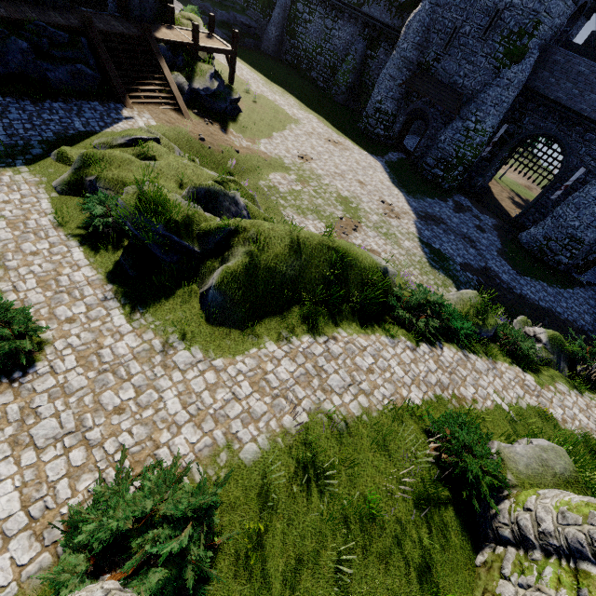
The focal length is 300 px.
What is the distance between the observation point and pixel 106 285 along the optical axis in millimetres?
8227

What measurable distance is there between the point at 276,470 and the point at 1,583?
4.28 metres

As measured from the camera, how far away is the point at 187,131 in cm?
1603

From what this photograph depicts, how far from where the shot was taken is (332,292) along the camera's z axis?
985 centimetres

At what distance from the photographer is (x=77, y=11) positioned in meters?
16.6

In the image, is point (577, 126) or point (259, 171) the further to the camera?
point (577, 126)

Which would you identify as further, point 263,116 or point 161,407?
point 263,116

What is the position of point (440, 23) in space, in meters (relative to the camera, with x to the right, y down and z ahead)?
(11.52, -22.25, 24.17)

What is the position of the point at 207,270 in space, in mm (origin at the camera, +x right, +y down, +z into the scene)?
(-2714, -821, 8906)

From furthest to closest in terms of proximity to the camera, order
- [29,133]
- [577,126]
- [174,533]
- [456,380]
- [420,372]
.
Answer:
[577,126] → [29,133] → [456,380] → [420,372] → [174,533]

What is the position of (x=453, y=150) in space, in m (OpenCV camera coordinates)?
(13.67, -12.94, 26.12)

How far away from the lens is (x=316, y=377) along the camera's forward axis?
25.6 feet

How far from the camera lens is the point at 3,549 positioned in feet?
14.7

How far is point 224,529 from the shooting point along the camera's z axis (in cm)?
535

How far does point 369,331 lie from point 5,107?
17704 mm

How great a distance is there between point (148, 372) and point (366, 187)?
2030 centimetres

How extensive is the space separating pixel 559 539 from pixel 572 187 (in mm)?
29467

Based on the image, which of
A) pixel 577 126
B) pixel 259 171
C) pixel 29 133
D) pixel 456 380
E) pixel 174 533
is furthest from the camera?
pixel 577 126

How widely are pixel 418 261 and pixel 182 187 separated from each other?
1365 cm

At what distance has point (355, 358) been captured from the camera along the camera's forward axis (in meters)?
8.53

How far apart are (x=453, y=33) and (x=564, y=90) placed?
9506 millimetres

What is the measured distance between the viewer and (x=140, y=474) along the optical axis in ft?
17.5
